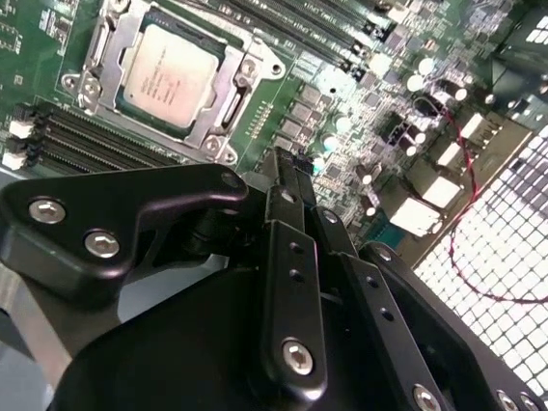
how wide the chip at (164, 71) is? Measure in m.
About 0.040 metres, judging by the image.
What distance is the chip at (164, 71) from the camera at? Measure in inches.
I'd estimate 7.5 inches.
